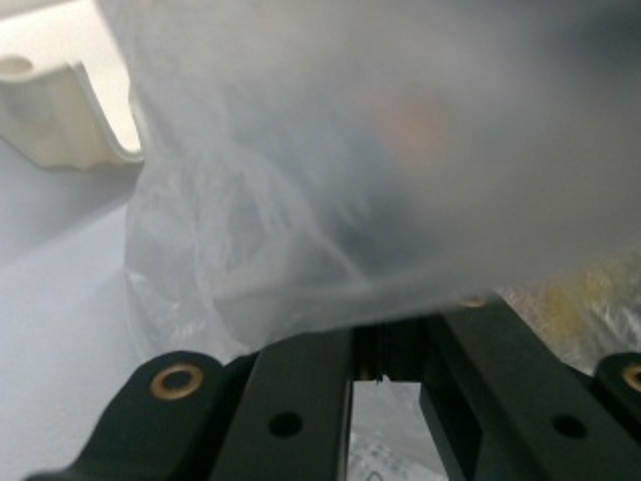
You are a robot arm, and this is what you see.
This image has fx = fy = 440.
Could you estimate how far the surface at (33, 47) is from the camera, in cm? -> Approximately 32.8 cm.
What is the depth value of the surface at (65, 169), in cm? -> 26.9 cm or so.
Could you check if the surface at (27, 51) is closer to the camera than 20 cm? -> No.
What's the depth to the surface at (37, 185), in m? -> Close to 0.258 m.
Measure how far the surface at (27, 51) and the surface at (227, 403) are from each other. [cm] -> Around 36.6 cm.
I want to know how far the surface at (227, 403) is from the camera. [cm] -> Maybe 6.2 cm.
